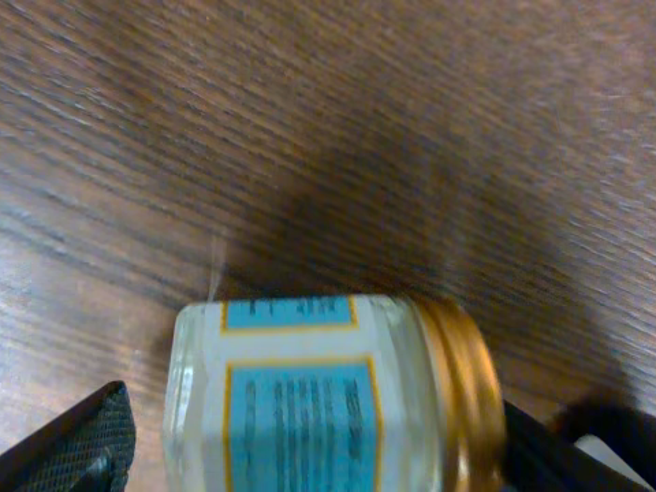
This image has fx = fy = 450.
Question: How far away does the small gold-lidded jar at [335, 390] sit from the point where this was shot? No need to be exact.
Answer: 0.07 metres

Question: In the wrist camera image, what side-to-side and up-down translation aligns the tool tip with the small gold-lidded jar at [335, 390]? No need to be exact.
Answer: 0.01 metres to the right, 0.02 metres up

